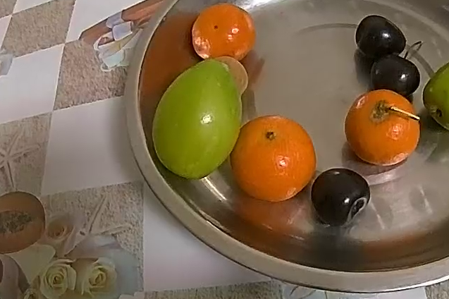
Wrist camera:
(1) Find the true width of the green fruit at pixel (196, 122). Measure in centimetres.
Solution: 3.8 cm
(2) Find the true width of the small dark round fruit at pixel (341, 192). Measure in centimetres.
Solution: 2.7 cm
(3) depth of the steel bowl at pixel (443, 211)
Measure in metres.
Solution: 0.203 m
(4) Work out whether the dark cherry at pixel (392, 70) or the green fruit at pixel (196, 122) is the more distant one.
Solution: the dark cherry
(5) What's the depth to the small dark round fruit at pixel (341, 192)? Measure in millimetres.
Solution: 192 mm
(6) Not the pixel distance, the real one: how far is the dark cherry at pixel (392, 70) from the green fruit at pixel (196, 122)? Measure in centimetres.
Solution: 11.2 cm
